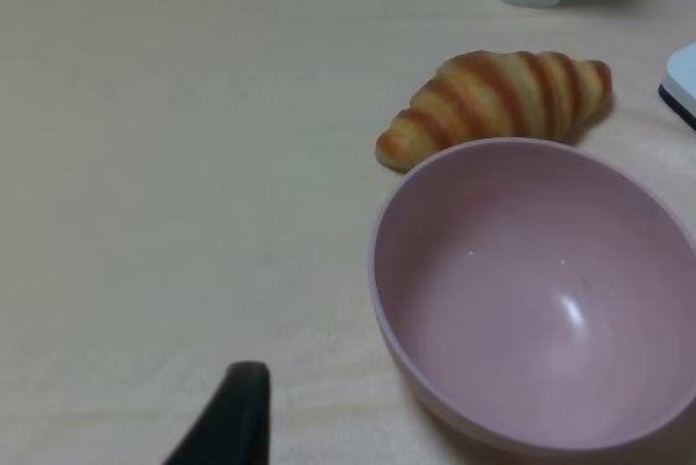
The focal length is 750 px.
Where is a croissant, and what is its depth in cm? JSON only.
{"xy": [497, 105], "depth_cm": 41.1}
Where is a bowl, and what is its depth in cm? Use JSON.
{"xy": [540, 297], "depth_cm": 37.1}
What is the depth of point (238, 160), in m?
0.444
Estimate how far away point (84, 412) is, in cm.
34.9
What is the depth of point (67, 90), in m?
0.477
